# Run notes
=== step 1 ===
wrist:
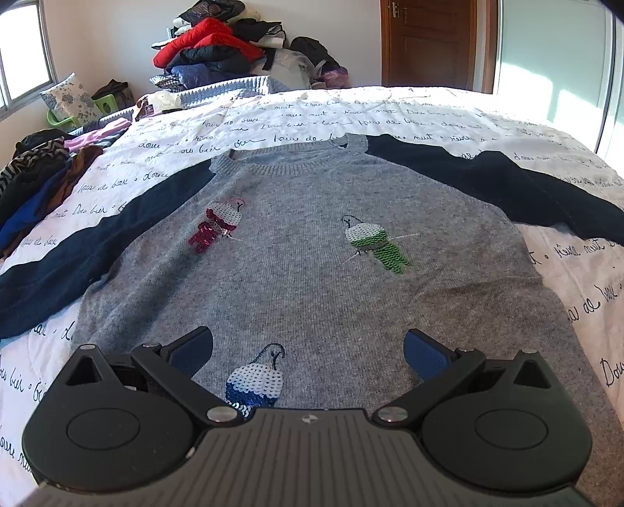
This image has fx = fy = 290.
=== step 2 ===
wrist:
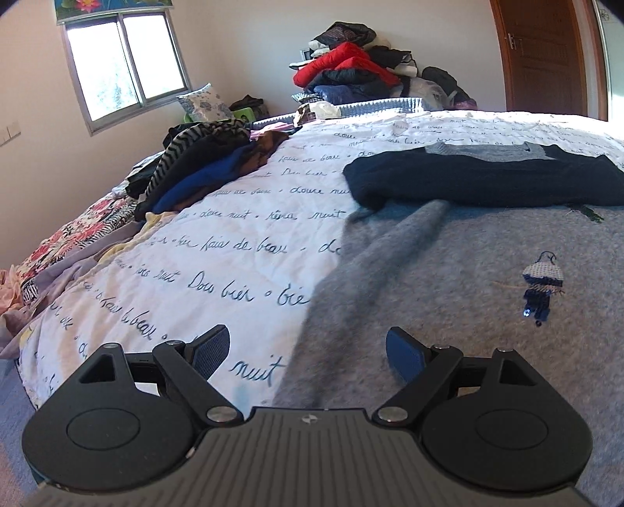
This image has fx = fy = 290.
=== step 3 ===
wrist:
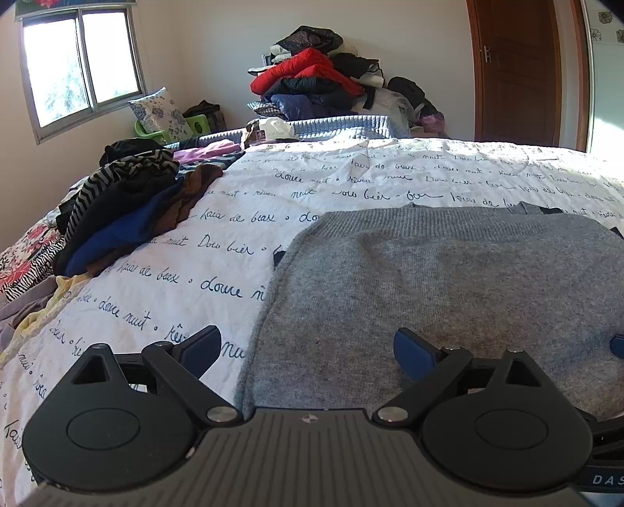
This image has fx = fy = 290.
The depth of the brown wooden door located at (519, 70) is 152.3 centimetres.
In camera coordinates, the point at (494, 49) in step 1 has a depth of 97.7 centimetres.
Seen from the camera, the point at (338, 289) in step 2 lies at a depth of 19.0 centimetres.
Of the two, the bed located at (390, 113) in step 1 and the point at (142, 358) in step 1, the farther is the bed located at (390, 113) in step 1.
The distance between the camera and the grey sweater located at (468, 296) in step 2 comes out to 17.5 centimetres.
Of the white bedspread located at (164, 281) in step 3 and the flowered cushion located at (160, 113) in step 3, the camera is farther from the flowered cushion.
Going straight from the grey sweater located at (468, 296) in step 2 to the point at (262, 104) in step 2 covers 298.0 centimetres.
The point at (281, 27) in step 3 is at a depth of 185.8 centimetres.
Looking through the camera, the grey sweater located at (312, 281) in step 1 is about 21.4 centimetres away.
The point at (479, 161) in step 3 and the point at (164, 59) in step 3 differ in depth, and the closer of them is the point at (479, 161) in step 3.
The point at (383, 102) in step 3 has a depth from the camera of 171.2 centimetres.
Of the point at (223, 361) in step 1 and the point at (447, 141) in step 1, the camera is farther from the point at (447, 141) in step 1.
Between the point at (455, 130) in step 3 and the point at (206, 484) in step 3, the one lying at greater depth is the point at (455, 130) in step 3.
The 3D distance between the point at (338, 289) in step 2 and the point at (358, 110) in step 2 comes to 107.3 centimetres.
